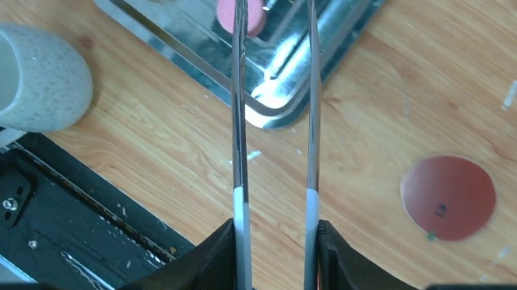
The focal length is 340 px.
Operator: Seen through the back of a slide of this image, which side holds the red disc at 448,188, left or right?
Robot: Left
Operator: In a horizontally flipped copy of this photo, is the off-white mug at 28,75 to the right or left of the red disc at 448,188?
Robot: Right
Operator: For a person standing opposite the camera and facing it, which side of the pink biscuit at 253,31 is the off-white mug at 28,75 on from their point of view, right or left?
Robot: Right
